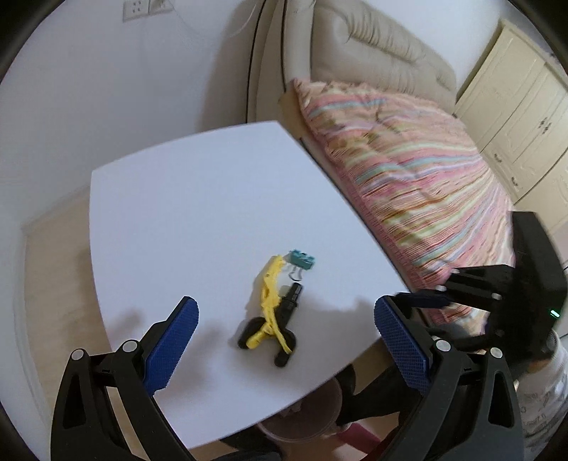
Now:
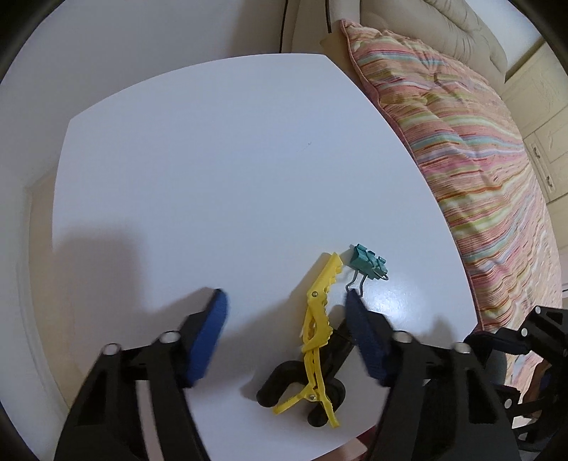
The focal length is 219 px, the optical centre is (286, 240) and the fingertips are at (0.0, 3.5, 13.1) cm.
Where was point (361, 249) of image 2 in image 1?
[296, 252]
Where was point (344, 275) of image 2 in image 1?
[287, 267]
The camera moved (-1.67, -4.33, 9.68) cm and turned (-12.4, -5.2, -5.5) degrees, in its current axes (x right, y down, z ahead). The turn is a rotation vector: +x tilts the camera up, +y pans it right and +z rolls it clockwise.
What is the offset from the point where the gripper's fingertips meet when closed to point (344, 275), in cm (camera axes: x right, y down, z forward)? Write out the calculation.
In image 1: (287, 267)
Lens distortion: small
Corrected for the turn = (287, 267) rotated by (12.4, 5.2, 5.5) degrees = (307, 220)
Shift in y = 220 − 275 = -55 px
Pixels from centre = 220 − 240 = -20 px
Depth = (focal length × move down − pixels from centre × move ahead) / shift = (219 × (-4.33) − (-20) × 9.68) / (-55) = (-948.27 − (-193.6)) / (-55) = -754.67 / (-55) = 13.7 cm
Right of the camera ≈ 3.8 cm
Down from the camera ≈ 2.3 cm
From the fingertips = (right, down, depth) − fingertips = (3.8, 2.3, 13.7) − (0.0, 3.5, 13.1) = (3.8, -1.2, 0.6) cm
Would the fingertips close on that exact spot? maybe
